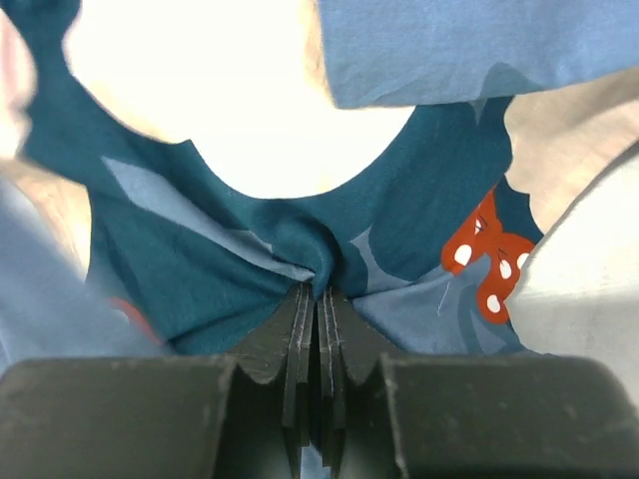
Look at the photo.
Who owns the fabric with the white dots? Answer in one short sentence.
The photo doesn't show who owns it, so I can't tell.
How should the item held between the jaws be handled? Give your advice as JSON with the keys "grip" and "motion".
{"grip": "pinch it firmly enough that it doesn't slip, without snagging it", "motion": "lift and move it slowly so it doesn't stretch or bunch up"}
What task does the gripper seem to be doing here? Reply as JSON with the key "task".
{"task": "gripping and moving a piece of fabric, perhaps to fold or arrange it"}
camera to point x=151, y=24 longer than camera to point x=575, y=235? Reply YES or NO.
NO
